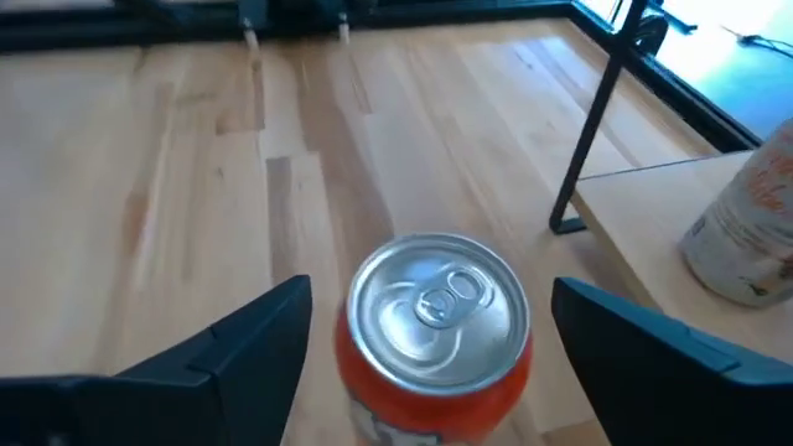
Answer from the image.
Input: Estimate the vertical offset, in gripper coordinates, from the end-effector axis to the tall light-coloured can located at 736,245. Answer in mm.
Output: Down 23 millimetres
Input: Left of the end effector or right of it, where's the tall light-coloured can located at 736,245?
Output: Right
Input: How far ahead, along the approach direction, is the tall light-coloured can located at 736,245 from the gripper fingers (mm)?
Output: 84 millimetres
